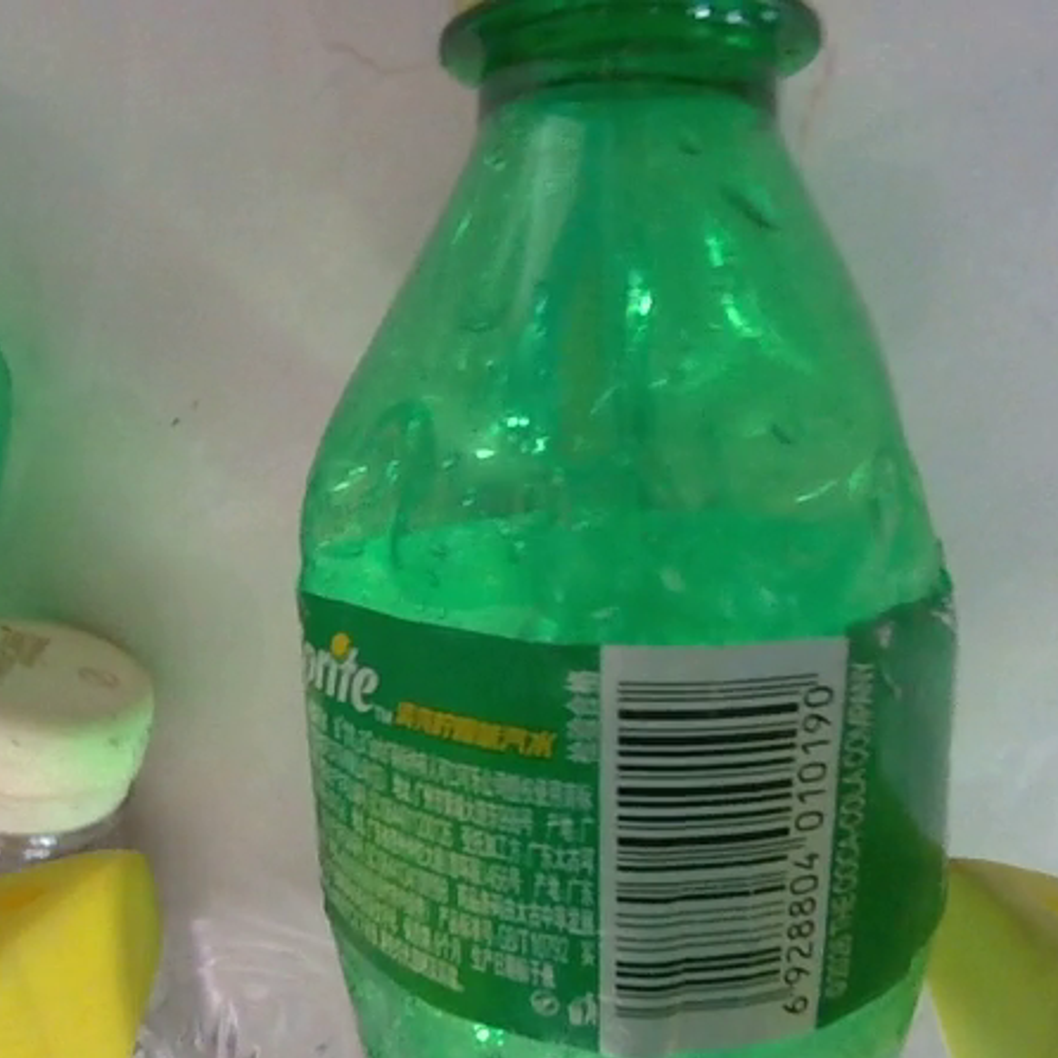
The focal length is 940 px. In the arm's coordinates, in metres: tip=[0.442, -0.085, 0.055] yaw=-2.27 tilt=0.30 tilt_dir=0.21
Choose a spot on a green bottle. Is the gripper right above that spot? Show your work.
Green bottle: at (617, 546)
Going straight down, the gripper lands at: (542, 902)
Gap right in the picture ≈ 0.009 m
Gap up in the picture ≈ 0.040 m
Picture right, in the arm's axes = (cos(yaw), sin(yaw)) = (cos(-2.27), sin(-2.27)) = (-0.644, -0.765)
Picture up, in the arm's axes = (-sin(yaw), cos(yaw)) = (0.765, -0.644)
Move = gap right × picture right + gap up × picture up = 0.009 × (-0.644, -0.765) + 0.040 × (0.765, -0.644) = (0.025, -0.033) m
Target = tip + move = (0.442, -0.085) + (0.025, -0.033) = (0.467, -0.118) m
Length of the move = √(0.025² + (-0.033)²) = 0.041 m
Lined up (within 0.02 m)? 0.041 ≥ 0.02, so no
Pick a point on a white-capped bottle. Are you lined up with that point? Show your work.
White-capped bottle: at (13, 736)
Going straight down, the gripper lands at: (542, 902)
Gap right in the picture ≈ -0.074 m
Gap up in the picture ≈ 0.003 m
Picture right, in the arm's axes = (cos(yaw), sin(yaw)) = (cos(-2.27), sin(-2.27)) = (-0.644, -0.765)
Picture up, in the arm's axes = (-sin(yaw), cos(yaw)) = (0.765, -0.644)
Move = gap right × picture right + gap up × picture up = -0.074 × (-0.644, -0.765) + 0.003 × (0.765, -0.644) = (0.050, 0.055) m
Target = tip + move = (0.442, -0.085) + (0.050, 0.055) = (0.492, -0.030) m
Length of the move = √(0.050² + 0.055²) = 0.074 m
Lined up (within 0.02 m)? 0.074 ≥ 0.02, so no
